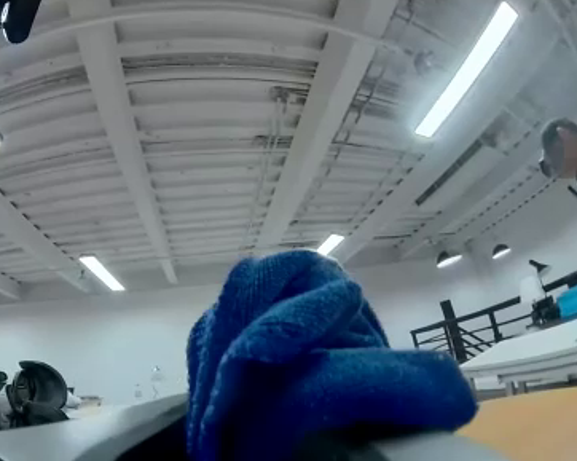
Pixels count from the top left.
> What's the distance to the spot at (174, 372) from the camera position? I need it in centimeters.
Looks like 286.6 centimeters.
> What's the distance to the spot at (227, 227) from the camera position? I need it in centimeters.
About 316.5 centimeters from the camera.
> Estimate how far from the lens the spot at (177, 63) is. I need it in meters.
It's 1.372 meters away.
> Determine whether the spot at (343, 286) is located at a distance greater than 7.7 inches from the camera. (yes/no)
No.
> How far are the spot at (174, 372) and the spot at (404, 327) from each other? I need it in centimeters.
Just about 399.8 centimeters.
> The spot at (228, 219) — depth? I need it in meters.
Maybe 3.023 meters.
